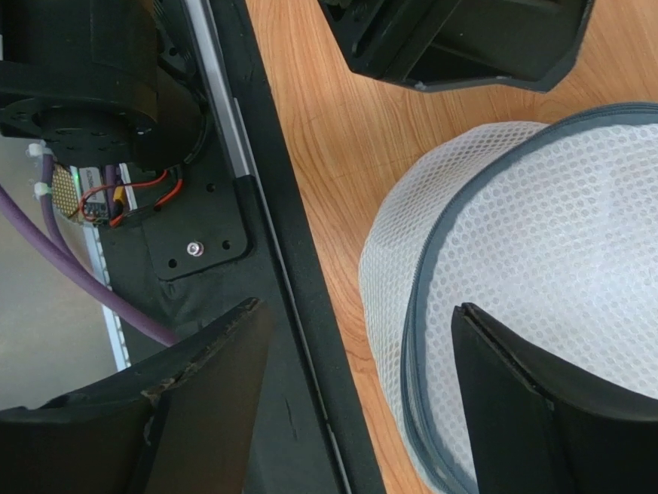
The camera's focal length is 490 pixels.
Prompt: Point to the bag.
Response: (620, 266)

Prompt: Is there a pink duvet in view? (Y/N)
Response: N

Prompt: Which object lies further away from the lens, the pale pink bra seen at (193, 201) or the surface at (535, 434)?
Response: I can't find the pale pink bra in this picture.

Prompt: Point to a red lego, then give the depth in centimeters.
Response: I can't see the red lego here.

